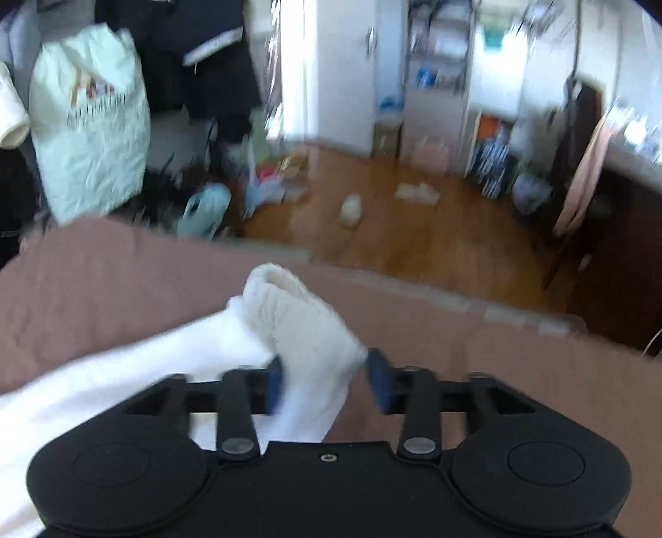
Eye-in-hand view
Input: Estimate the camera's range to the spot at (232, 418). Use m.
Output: 0.068 m.
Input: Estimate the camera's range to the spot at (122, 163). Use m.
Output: 0.666 m.
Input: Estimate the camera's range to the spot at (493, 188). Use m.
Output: 2.435 m.
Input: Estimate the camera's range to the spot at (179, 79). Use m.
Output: 0.838 m.
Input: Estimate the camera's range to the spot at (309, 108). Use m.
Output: 2.707 m.
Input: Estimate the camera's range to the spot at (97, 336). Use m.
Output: 0.243 m.
